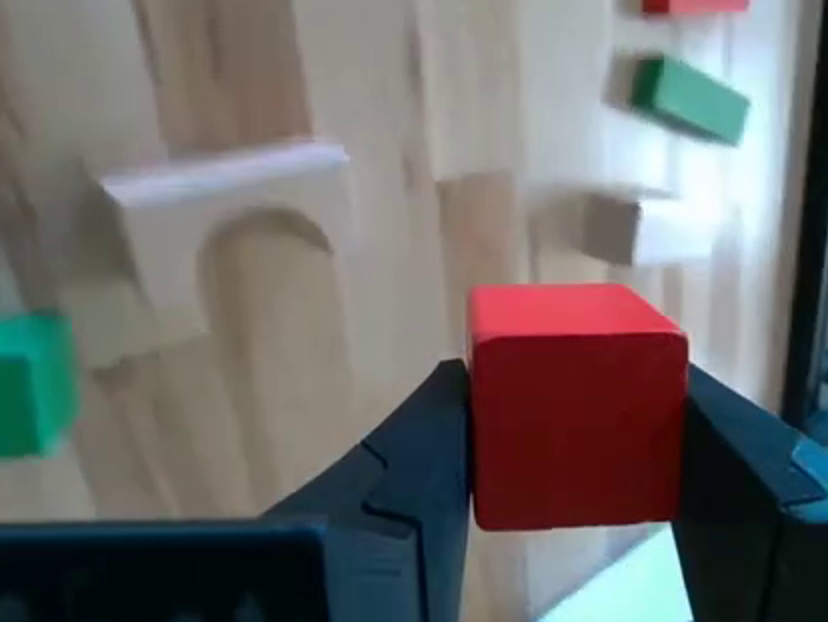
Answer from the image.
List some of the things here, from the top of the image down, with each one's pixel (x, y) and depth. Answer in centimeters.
- green block: [671, 91], 29.5 cm
- wooden arch block: [169, 215], 16.3 cm
- wooden arch block: [627, 227], 28.2 cm
- red block: [579, 393], 8.6 cm

